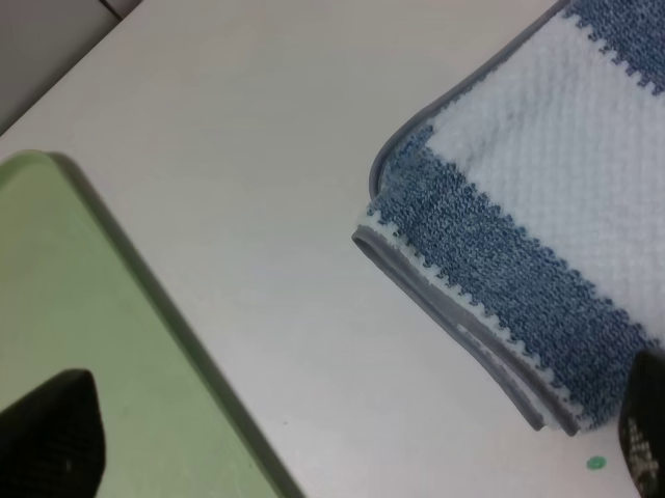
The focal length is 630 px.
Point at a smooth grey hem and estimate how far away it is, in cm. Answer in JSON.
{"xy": [434, 303], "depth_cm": 31.0}
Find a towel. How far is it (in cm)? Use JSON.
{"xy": [513, 217], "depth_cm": 31.2}
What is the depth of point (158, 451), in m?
0.36
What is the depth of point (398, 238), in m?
0.31
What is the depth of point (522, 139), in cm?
32.0
